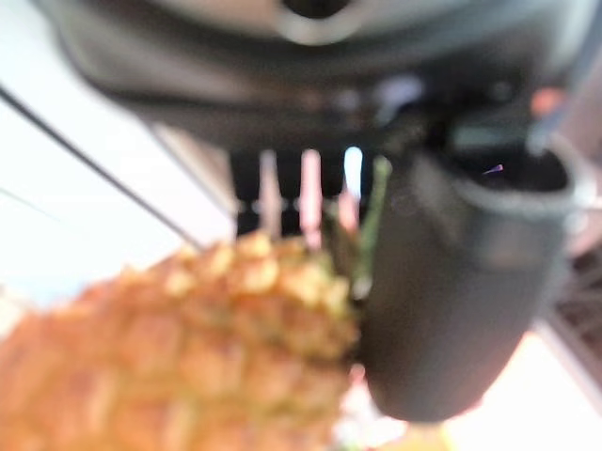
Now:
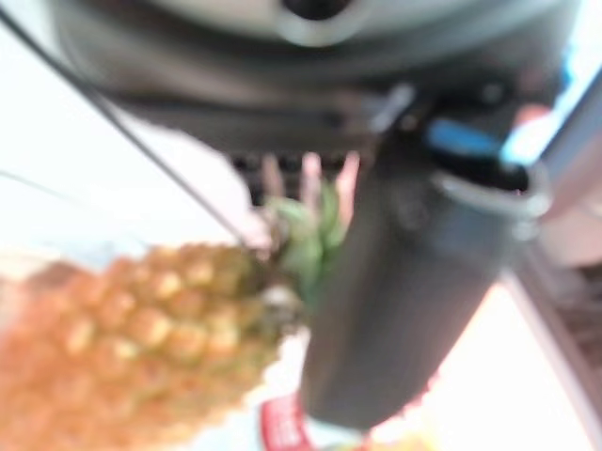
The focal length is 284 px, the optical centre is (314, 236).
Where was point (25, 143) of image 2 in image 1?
out of view
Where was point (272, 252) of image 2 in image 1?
moved
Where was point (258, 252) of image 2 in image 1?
moved
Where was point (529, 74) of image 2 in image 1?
on the gripper
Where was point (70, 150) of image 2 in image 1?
[33, 185]
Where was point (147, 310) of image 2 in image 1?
moved
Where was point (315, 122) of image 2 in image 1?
on the gripper
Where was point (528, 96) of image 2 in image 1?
on the gripper
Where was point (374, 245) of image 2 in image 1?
on the gripper
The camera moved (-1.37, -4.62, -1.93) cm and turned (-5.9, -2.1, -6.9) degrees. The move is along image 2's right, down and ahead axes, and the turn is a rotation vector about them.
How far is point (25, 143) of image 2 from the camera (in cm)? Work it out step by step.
Same point in image 1: out of view, so can't triangulate
Depth by eye ~ 46.6 cm
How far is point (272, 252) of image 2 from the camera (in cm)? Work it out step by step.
Same point in image 1: it moved, so can't triangulate
Depth by eye ~ 13.3 cm
